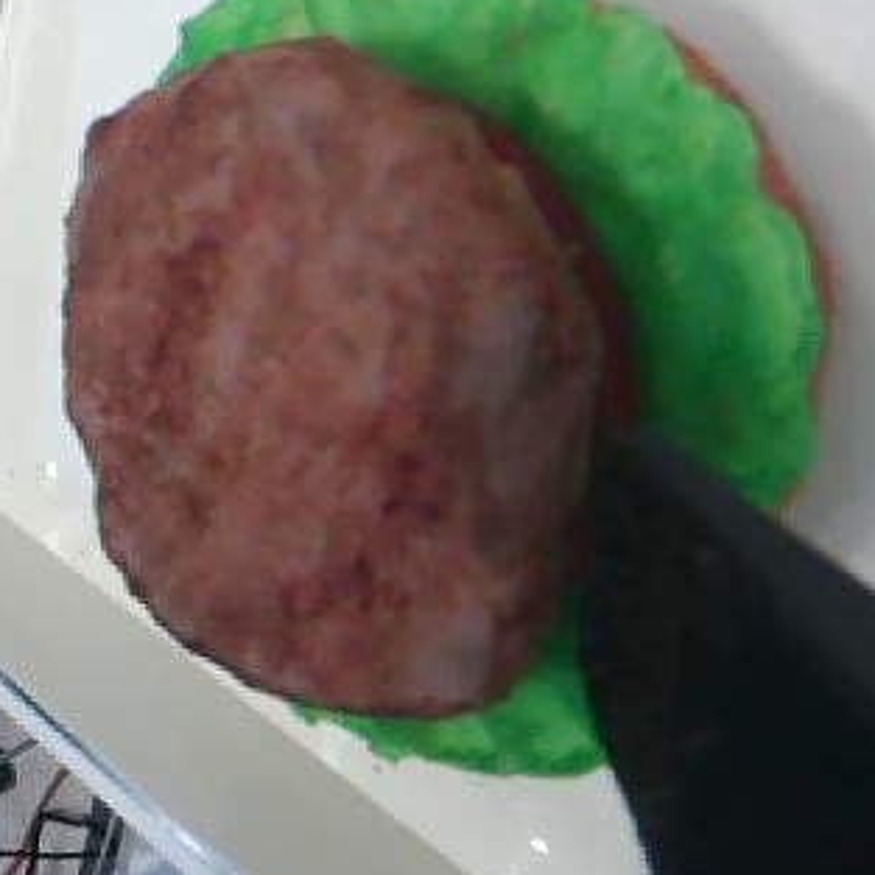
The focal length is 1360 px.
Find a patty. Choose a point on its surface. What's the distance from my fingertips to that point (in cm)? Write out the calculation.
Where the fingertips would meet: at (263, 519), depth ~ 12.2 cm
Patty: at (336, 339), depth ~ 16.5 cm
Forward = object depth - fingertip depth = 16.5 - 12.2 = 4.3 cm
Right of the fingertips ~ 0.9 cm
Down from the fingertips ~ -1.3 cm
Total distance = sqrt(forward**2 + right**2 + down**2) = sqrt(4.3**2 + 0.9**2 + (-1.3)**2) = 4.6 cm
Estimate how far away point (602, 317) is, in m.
0.163
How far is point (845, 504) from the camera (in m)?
0.178
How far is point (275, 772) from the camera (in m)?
0.243
